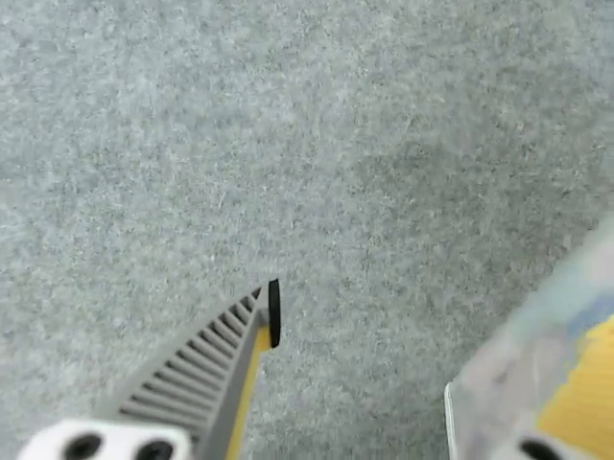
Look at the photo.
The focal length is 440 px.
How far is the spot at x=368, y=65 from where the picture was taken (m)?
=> Roughly 0.275 m.
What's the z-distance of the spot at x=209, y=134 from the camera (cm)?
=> About 26.6 cm from the camera.
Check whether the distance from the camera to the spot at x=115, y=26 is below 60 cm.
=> yes
